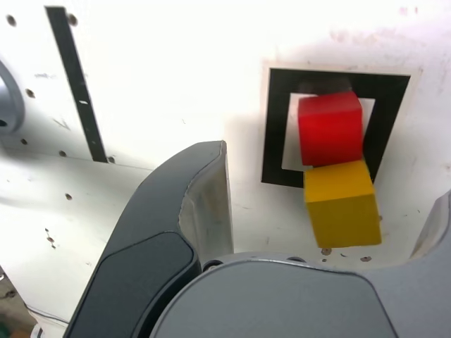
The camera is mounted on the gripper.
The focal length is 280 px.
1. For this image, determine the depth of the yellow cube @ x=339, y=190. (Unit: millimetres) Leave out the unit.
170
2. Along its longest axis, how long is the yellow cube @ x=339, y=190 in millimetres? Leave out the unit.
54
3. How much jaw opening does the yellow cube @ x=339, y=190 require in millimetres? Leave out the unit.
38
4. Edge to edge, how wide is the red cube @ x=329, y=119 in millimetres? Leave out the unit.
39
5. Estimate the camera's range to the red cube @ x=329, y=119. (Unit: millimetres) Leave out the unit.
177
